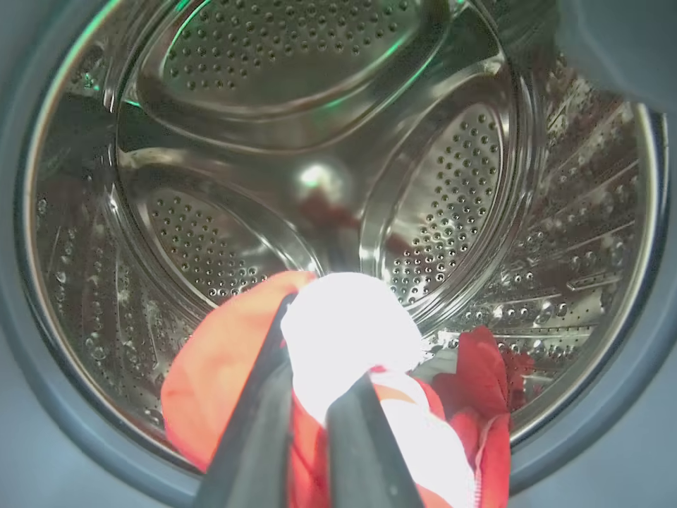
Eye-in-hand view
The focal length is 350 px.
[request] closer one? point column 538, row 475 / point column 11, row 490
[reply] point column 11, row 490
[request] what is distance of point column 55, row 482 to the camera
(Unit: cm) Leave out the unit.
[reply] 14.6
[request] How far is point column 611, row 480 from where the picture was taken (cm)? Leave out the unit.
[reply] 15.2
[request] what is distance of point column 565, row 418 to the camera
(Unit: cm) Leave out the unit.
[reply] 18.5
